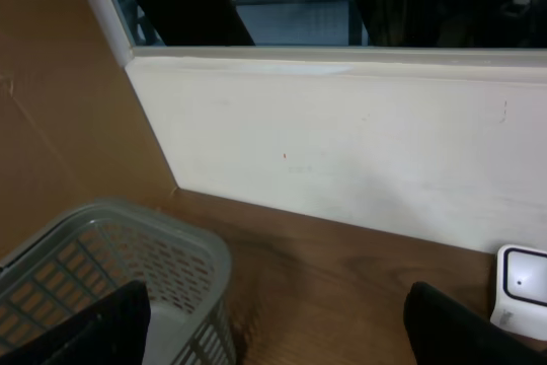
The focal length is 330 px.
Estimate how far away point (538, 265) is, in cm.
52.6
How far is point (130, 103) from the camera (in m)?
0.741
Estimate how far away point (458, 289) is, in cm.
60.3
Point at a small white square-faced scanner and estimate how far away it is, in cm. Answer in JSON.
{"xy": [528, 314], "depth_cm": 49.5}
